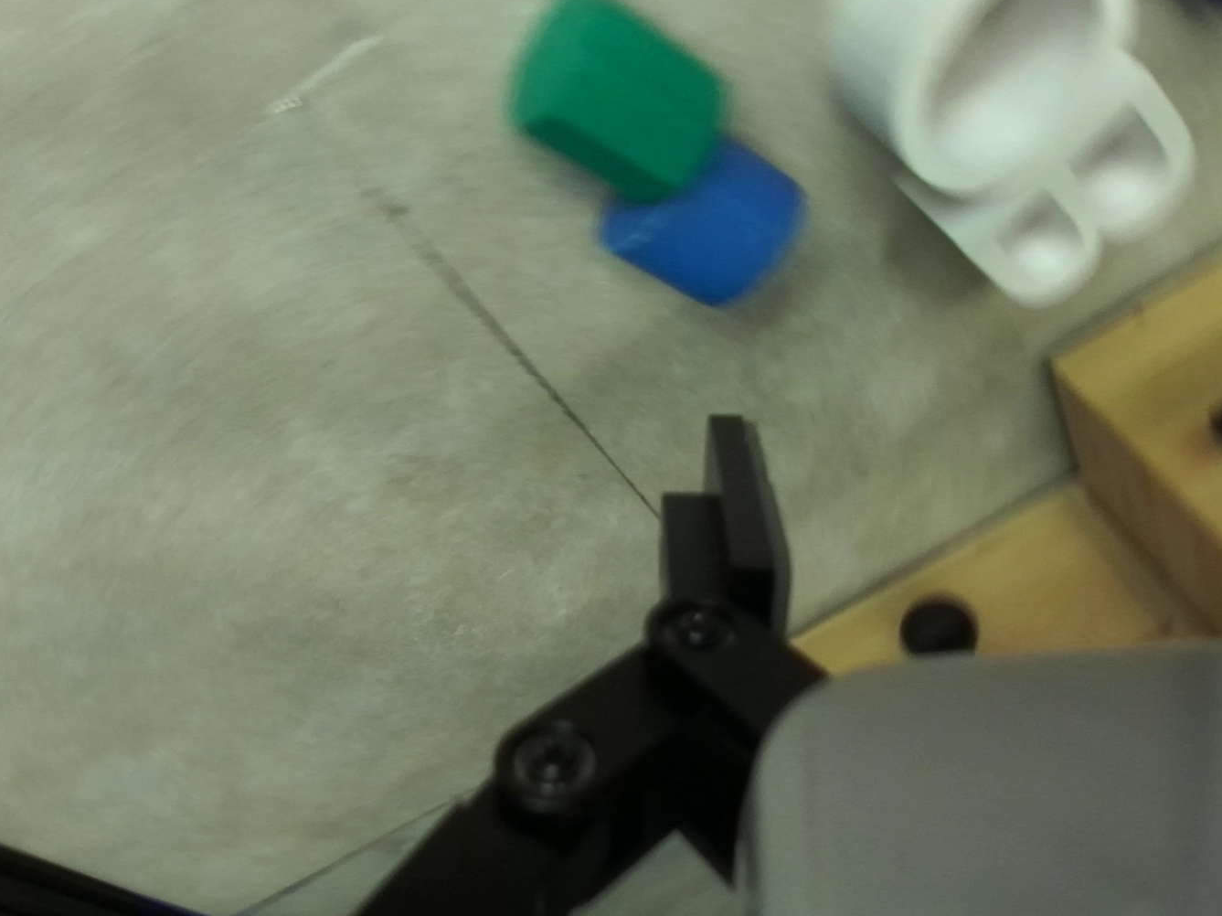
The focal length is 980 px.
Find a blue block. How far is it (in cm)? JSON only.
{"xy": [704, 239], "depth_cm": 26.3}
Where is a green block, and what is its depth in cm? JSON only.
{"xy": [619, 98], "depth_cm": 22.7}
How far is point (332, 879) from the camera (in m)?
0.49
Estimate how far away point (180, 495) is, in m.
0.31
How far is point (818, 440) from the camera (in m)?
0.37
